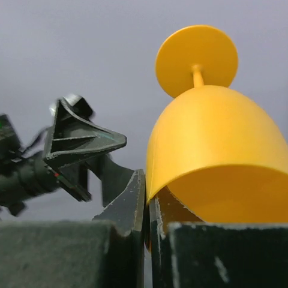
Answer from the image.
real distance the surface at (60, 191) to the surface at (98, 201) (cm)	11.6
camera range gap the surface at (235, 35) over the surface at (157, 193) (cm)	57.7
closer one (the surface at (98, 201), the surface at (52, 96))	surface at (52, 96)
measured depth of the surface at (72, 51) (cm)	62.4
